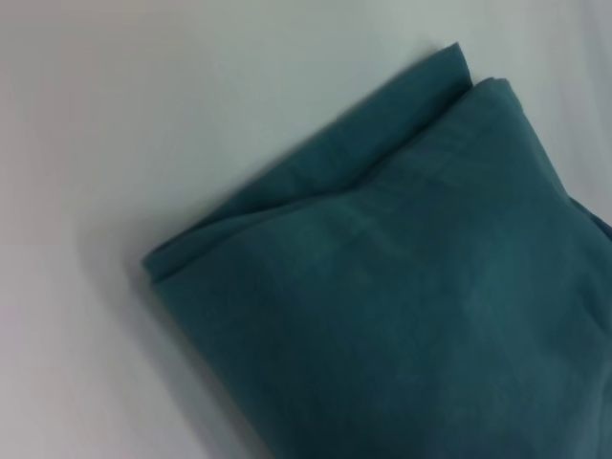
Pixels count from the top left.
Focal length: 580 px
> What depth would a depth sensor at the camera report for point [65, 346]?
14.4 centimetres
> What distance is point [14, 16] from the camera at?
15.2 centimetres
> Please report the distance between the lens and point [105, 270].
15.6 centimetres
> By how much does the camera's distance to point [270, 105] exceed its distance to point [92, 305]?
6.5 centimetres
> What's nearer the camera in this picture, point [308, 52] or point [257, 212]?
Point [257, 212]
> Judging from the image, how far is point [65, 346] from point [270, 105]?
11.4 centimetres
